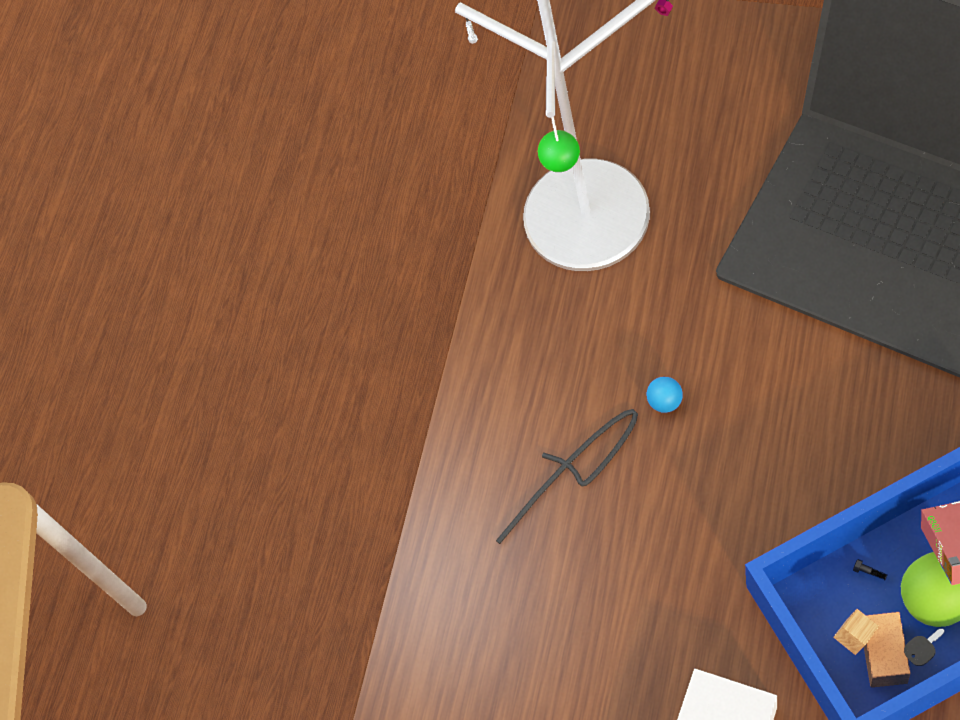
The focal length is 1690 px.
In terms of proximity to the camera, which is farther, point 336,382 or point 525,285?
point 336,382

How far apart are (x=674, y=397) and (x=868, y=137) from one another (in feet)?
1.336

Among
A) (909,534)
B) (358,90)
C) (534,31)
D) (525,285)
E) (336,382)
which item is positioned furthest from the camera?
(358,90)

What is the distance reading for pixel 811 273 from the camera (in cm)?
191.8

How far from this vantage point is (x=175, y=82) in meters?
2.988

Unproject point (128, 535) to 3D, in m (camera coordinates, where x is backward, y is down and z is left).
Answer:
(-2.623, 0.273, 0.546)

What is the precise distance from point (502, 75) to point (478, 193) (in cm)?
23.4

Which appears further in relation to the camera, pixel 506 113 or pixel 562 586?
pixel 506 113

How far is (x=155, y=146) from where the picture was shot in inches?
115.54

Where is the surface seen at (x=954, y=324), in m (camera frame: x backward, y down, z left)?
(-1.863, -0.039, -0.524)

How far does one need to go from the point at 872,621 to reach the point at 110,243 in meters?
1.627

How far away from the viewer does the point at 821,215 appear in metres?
1.947

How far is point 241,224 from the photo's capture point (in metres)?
2.837

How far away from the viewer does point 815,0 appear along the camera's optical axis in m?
2.848

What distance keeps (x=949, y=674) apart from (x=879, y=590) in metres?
0.142

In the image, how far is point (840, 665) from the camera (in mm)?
1732

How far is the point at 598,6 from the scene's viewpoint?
2138 millimetres
